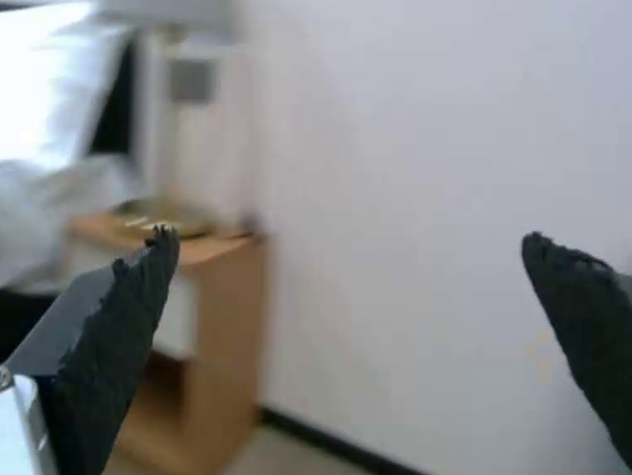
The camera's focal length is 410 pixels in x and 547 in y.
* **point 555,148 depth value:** 84.5 centimeters
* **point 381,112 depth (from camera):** 97.7 centimeters
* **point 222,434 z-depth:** 100.0 centimeters
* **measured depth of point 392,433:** 104.1 centimeters
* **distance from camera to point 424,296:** 98.0 centimeters
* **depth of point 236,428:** 106.3 centimeters
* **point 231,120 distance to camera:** 113.7 centimeters
